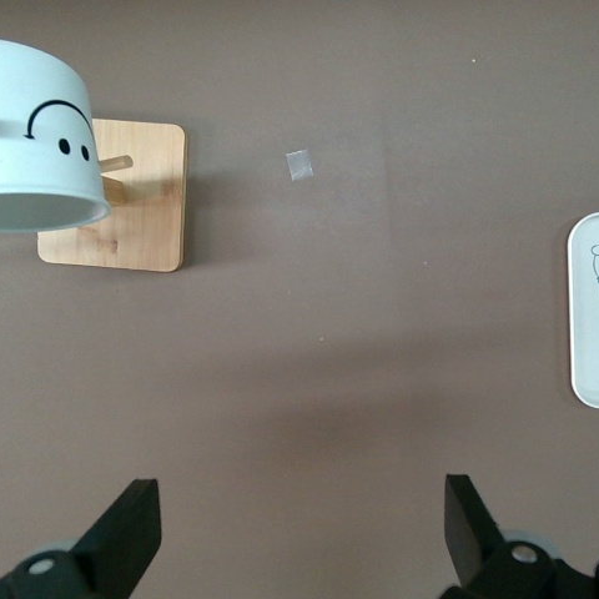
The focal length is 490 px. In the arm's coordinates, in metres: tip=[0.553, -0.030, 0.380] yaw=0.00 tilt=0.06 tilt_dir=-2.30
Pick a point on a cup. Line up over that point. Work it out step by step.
Cup: pixel (9, 137)
Where the gripper would land: (339, 315)
Error right in the picture ≈ -0.162 m
Error up in the picture ≈ 0.141 m
Picture right, in the arm's axes = (cos(yaw), sin(yaw)) = (cos(0.00), sin(0.00)) = (1.000, 0.000)
Picture up, in the arm's axes = (-sin(yaw), cos(yaw)) = (0.000, 1.000)
Move = error right · picture right + error up · picture up = -0.162 · (1.000, 0.000) + 0.141 · (0.000, 1.000) = (-0.162, 0.141) m
New position = tip + move = (0.553, -0.030) + (-0.162, 0.141) = (0.391, 0.111) m
Length of the move = √((-0.162)² + 0.141²) = 0.215 m
Lined up before moving (within 0.02 m)? 0.215 ≥ 0.02, so no
